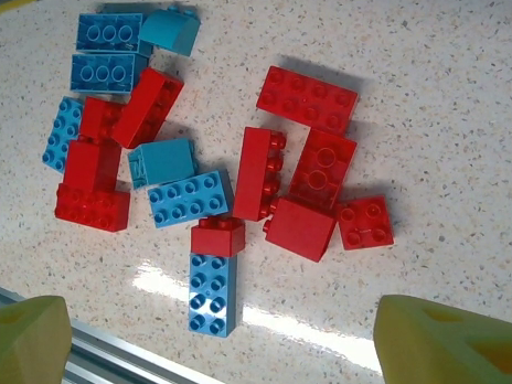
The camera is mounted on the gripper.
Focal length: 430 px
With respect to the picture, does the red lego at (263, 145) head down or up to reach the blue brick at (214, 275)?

down

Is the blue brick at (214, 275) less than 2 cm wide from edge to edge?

no

